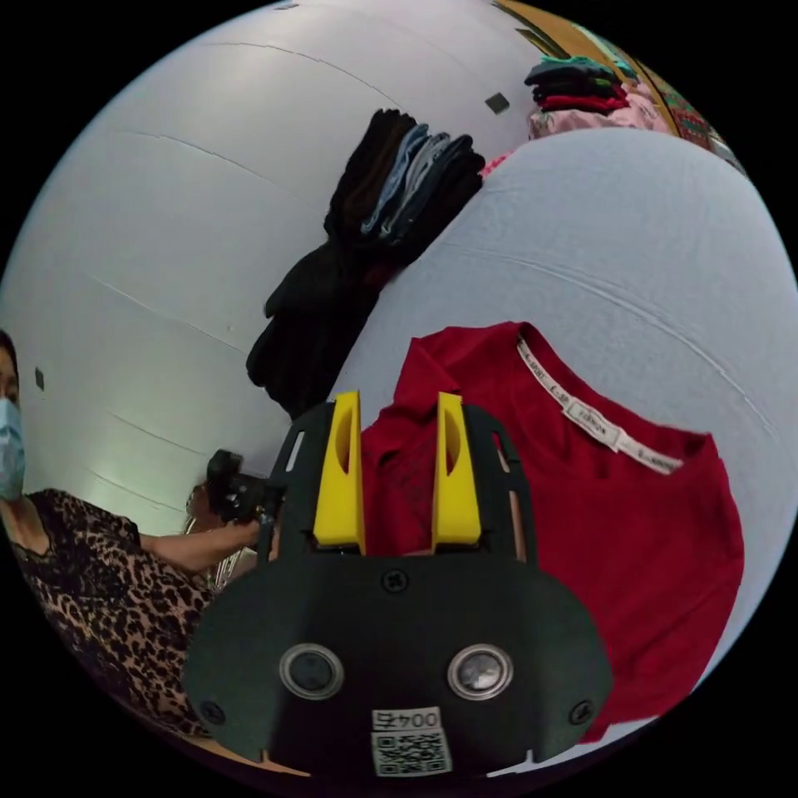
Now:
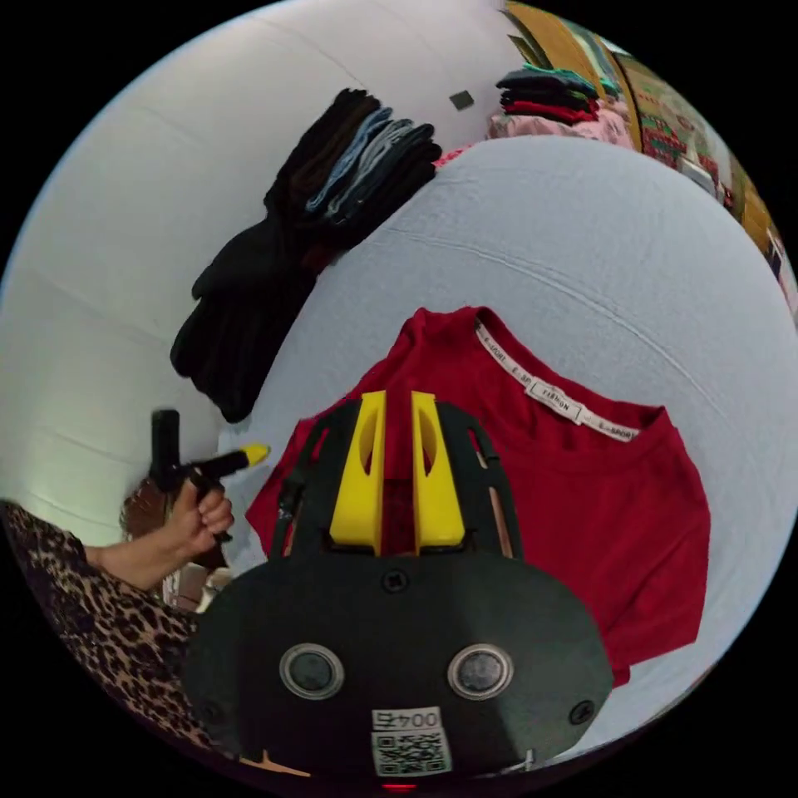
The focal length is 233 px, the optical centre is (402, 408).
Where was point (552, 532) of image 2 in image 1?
[572, 564]
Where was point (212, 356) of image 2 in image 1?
[283, 367]
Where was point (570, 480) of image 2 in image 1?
[599, 510]
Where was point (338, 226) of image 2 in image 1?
[393, 246]
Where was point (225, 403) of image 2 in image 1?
[294, 412]
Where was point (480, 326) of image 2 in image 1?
[522, 341]
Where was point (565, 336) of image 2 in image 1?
[609, 350]
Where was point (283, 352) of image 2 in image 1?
[348, 364]
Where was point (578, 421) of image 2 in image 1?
[615, 448]
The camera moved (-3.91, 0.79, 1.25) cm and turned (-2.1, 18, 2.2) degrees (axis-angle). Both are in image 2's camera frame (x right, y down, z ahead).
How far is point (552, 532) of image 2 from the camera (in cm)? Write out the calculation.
Same point in image 1: (572, 564)
Lens distortion: too large to triangulate
Depth ~ 17.0 cm
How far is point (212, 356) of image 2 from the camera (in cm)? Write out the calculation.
Same point in image 1: (283, 367)
Lens distortion: too large to triangulate
Depth ~ 40.5 cm
